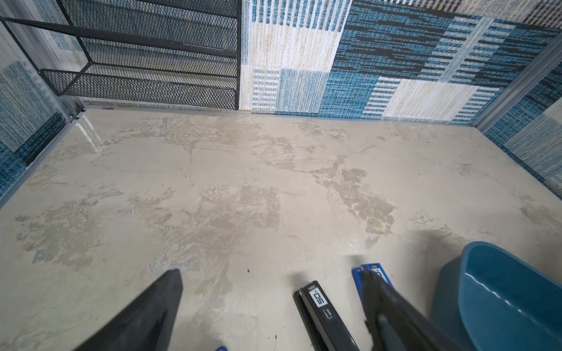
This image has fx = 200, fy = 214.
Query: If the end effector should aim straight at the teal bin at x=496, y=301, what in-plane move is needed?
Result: 0.339 m right, then 0.208 m down
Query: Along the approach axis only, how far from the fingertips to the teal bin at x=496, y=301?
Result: 0.114 m
